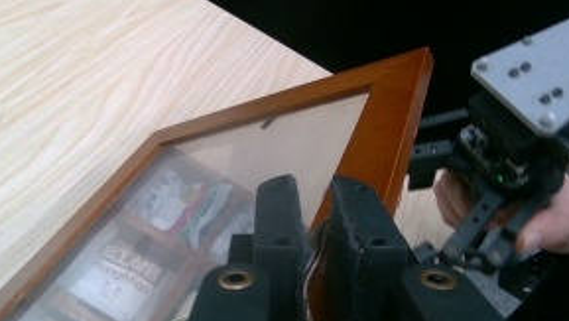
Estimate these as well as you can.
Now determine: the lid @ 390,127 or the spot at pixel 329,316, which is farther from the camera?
The lid @ 390,127
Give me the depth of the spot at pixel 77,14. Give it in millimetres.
~440 mm
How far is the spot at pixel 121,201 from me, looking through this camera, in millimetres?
~271 mm
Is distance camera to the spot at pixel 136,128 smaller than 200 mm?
Nope
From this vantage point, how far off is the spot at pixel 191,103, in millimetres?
~421 mm
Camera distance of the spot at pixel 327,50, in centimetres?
~71 cm
